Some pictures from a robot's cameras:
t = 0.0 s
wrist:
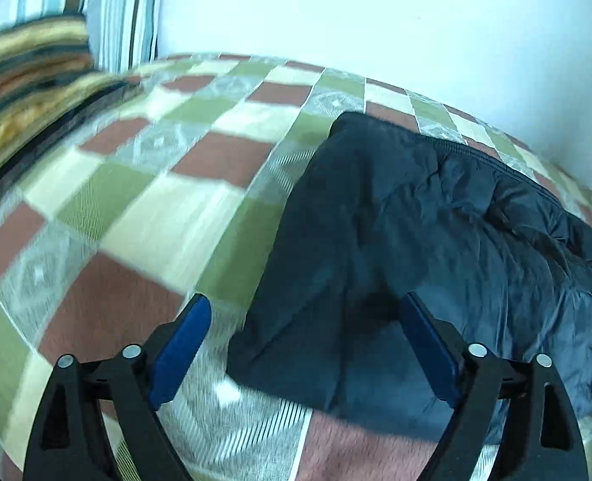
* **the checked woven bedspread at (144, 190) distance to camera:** 22.6 cm
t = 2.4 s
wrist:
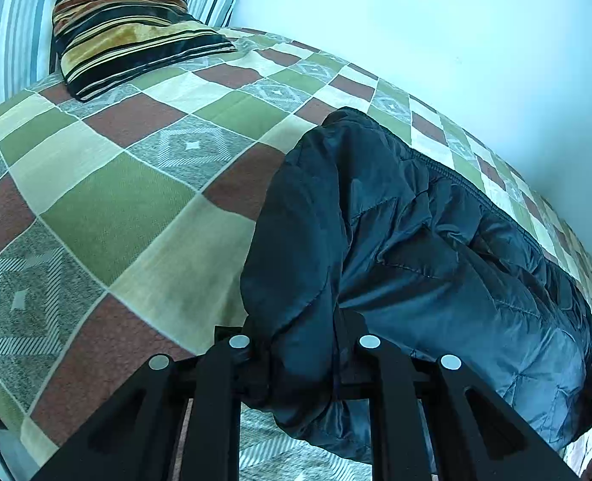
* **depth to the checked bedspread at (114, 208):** 16.7 cm
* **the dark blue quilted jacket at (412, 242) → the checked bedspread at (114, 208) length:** 22.3 cm
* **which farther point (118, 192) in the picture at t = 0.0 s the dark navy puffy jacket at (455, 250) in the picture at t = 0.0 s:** point (118, 192) in the picture at t = 0.0 s
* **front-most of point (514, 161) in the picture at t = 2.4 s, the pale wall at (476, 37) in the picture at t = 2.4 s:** the pale wall at (476, 37) in the picture at t = 2.4 s
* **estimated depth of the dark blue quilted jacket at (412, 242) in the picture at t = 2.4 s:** 17.1 cm
